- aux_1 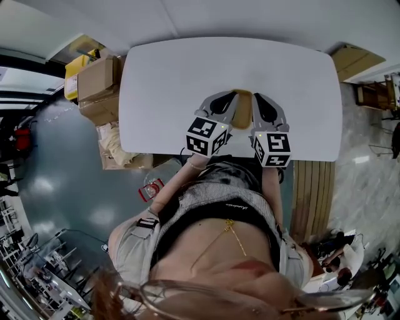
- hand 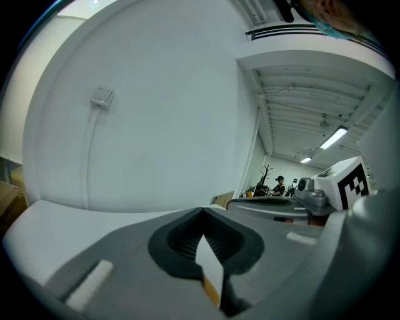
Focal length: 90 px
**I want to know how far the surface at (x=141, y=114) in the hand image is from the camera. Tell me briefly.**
37cm, roughly.

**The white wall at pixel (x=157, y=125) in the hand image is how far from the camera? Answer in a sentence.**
It's roughly 44cm from the lens.

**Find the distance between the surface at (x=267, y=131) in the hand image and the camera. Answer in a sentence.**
The camera is 218cm from the surface at (x=267, y=131) in the hand image.

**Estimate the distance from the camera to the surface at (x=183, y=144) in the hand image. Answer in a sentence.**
I'd say 58cm.

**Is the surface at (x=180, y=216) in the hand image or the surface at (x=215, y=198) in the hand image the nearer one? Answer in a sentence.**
It looks like the surface at (x=180, y=216) in the hand image is nearer.

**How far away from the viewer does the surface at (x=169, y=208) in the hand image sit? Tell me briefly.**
Close to 61cm.

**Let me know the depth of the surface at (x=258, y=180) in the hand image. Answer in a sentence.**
Its depth is about 350cm.

